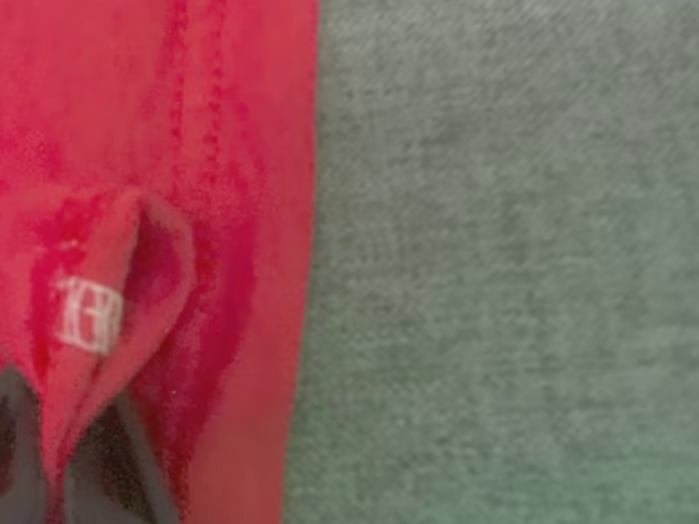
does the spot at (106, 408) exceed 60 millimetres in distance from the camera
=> yes
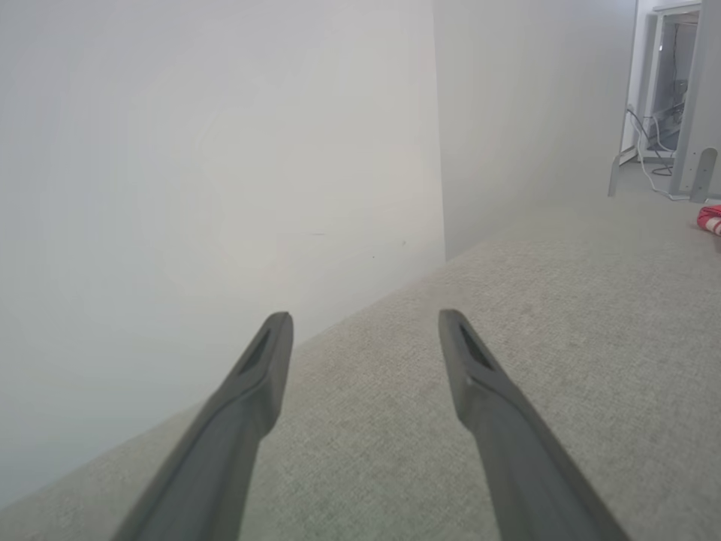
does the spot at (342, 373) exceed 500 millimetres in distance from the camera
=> no
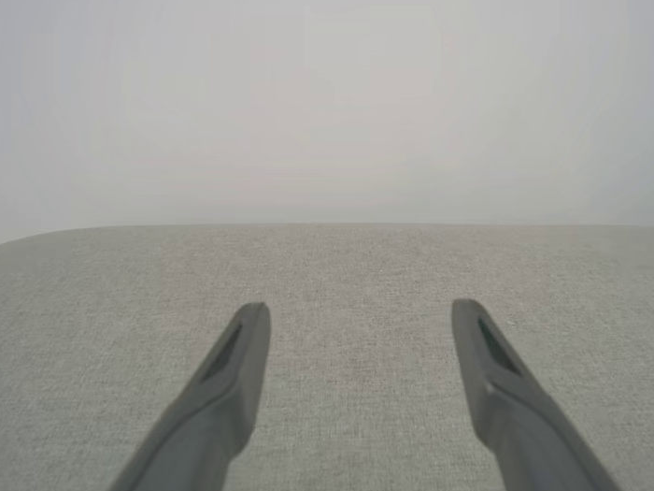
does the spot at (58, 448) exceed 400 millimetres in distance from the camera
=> no
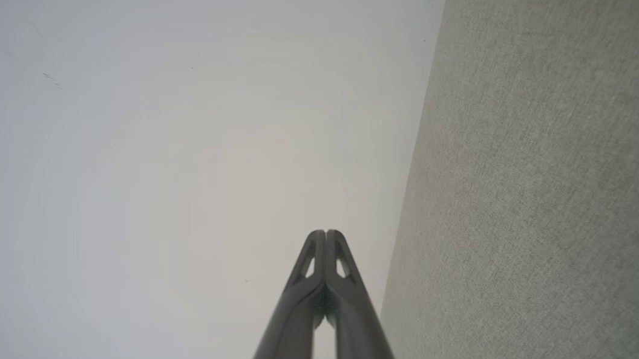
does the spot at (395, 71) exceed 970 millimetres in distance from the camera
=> no
